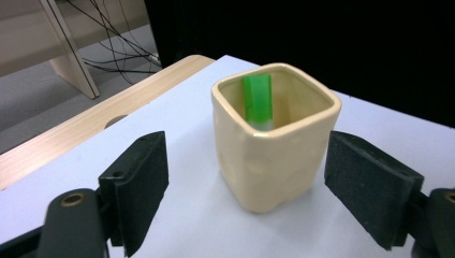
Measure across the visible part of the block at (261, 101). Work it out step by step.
Physical size: about 2.4 cm
Edge pixels: (244, 103), (272, 101)
Size in pixels = sqrt((272 - 244)^2 + (103 - 101)^2) = 28 px
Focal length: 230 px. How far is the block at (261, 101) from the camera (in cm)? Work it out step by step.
Distance = focal length * physical size / size in pixels = 230 * 2.4 / 28 = 19.7 cm
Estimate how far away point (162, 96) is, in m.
0.398
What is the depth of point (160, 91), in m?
0.439
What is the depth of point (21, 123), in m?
1.509
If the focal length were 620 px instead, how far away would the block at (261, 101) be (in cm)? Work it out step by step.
Distance = focal length * physical size / size in pixels = 620 * 2.4 / 28 = 53.1 cm
